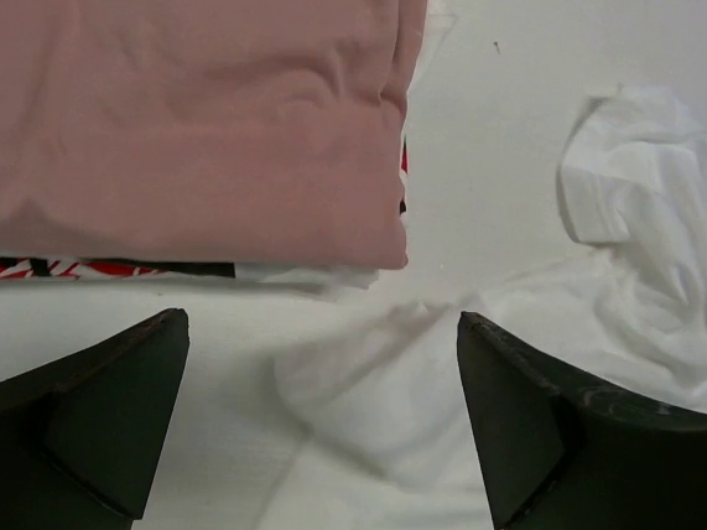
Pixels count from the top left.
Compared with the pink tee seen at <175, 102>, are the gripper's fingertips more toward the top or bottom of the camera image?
bottom
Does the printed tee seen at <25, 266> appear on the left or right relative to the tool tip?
left
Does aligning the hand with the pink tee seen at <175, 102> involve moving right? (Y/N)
N
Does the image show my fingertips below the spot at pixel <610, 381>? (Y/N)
N
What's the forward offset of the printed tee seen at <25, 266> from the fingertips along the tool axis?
6.4 centimetres
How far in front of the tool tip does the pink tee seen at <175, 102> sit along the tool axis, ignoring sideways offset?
10.5 centimetres
